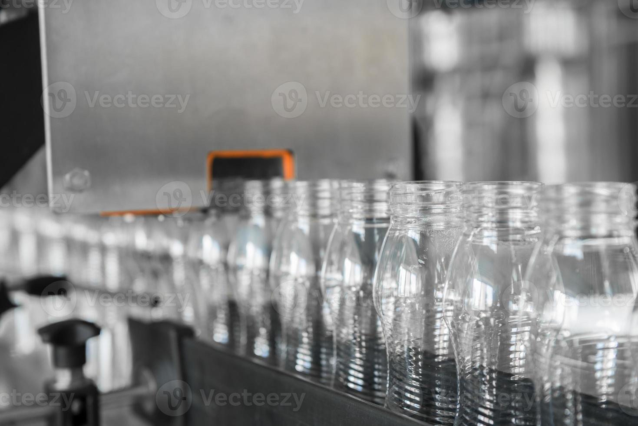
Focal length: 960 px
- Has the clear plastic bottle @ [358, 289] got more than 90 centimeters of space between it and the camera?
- no
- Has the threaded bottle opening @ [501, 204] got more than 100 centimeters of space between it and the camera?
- no
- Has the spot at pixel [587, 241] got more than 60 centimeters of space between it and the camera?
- no
